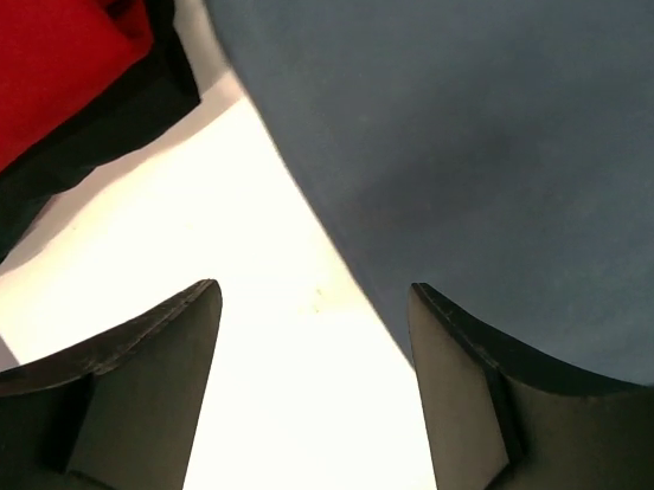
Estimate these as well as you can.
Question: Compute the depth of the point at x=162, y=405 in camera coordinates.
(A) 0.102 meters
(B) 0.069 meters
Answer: A

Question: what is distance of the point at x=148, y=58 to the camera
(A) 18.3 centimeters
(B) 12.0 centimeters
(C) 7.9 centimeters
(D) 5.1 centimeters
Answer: A

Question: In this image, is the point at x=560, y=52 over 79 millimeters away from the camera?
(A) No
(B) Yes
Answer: B

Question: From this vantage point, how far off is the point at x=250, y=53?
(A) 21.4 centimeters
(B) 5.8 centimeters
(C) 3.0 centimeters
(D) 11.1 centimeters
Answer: A

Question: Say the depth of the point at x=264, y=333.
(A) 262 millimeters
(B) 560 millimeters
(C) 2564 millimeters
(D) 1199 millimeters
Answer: A

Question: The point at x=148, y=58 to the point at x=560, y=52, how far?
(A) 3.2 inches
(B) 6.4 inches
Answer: B

